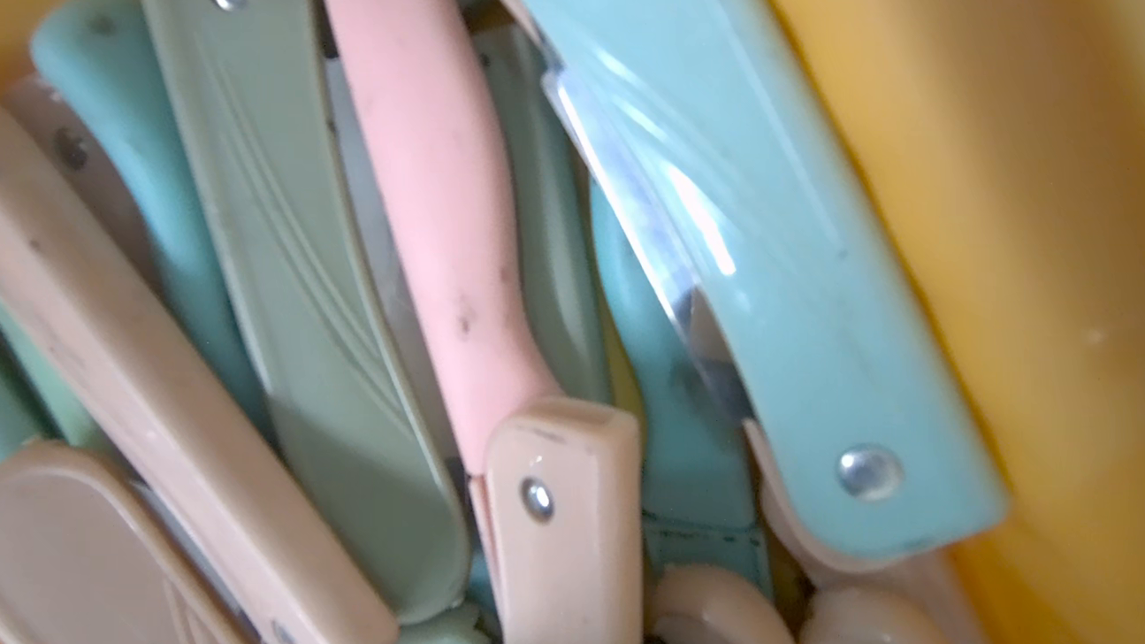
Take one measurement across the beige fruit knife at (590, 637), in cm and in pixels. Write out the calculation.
Physical size: about 1.8 cm
Opposite edges: (503, 641), (642, 636)
Size in pixels = sqrt((642 - 503)^2 + (641 - 636)^2) = 139 px
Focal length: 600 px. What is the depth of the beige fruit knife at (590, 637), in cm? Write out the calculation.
Distance = focal length * physical size / size in pixels = 600 * 1.8 / 139 = 7.8 cm
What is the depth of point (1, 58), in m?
0.083
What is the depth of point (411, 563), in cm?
8.9
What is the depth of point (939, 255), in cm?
5.9
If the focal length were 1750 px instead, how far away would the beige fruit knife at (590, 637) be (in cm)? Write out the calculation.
Distance = focal length * physical size / size in pixels = 1750 * 1.8 / 139 = 22.7 cm
